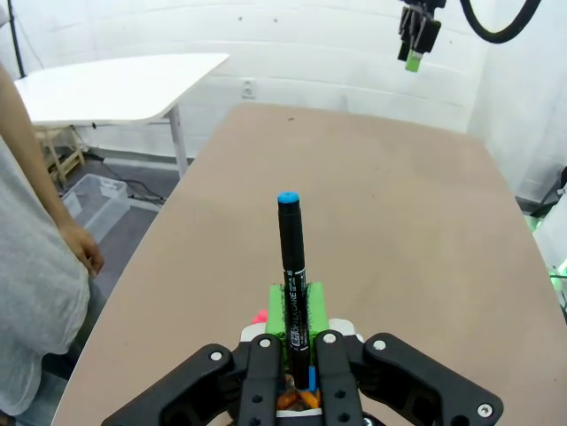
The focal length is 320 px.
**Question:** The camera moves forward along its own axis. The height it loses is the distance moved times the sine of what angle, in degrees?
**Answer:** 42 degrees

